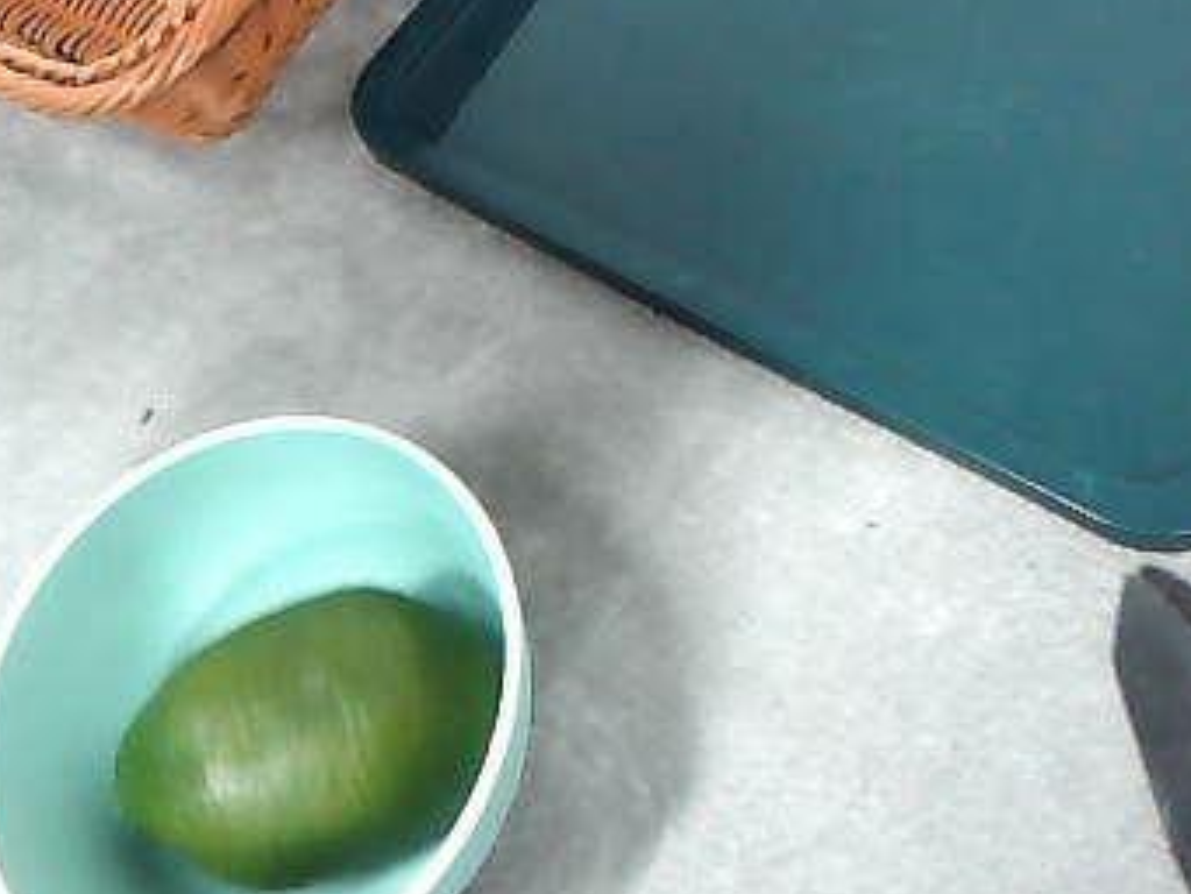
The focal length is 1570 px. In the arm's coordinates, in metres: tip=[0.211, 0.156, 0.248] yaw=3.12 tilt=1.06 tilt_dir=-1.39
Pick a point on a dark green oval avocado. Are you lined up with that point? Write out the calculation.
Dark green oval avocado: pixel (309, 731)
Going straight down, the gripper lands: below the image
Offset right in the image ≈ -0.102 m
Offset up in the image ≈ 0.060 m
Image right, in the arm's axes = (cos(yaw), sin(yaw)) = (cos(3.12), sin(3.12)) = (-1.000, 0.022)
Image up, in the arm's axes = (-sin(yaw), cos(yaw)) = (-0.022, -1.000)
Move = offset right × image right + offset up × image up = -0.102 × (-1.000, 0.022) + 0.060 × (-0.022, -1.000) = (0.101, -0.062) m
Target = tip + move = (0.211, 0.156) + (0.101, -0.062) = (0.312, 0.094) m
Length of the move = √(0.101² + (-0.062)²) = 0.119 m
Lined up (within 0.02 m)? 0.119 ≥ 0.02, so no
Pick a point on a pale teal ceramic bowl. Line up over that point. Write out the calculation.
Pale teal ceramic bowl: pixel (445, 602)
Going straight down, the gripper lands: below the image
Offset right in the image ≈ -0.088 m
Offset up in the image ≈ 0.099 m
Image right, in the arm's axes = (cos(yaw), sin(yaw)) = (cos(3.12), sin(3.12)) = (-1.000, 0.022)
Image up, in the arm's axes = (-sin(yaw), cos(yaw)) = (-0.022, -1.000)
Move = offset right × image right + offset up × image up = -0.088 × (-1.000, 0.022) + 0.099 × (-0.022, -1.000) = (0.086, -0.101) m
Target = tip + move = (0.211, 0.156) + (0.086, -0.101) = (0.297, 0.055) m
Length of the move = √(0.086² + (-0.101)²) = 0.133 m
Lined up before the move (within 0.02 m)? 0.133 ≥ 0.02, so no
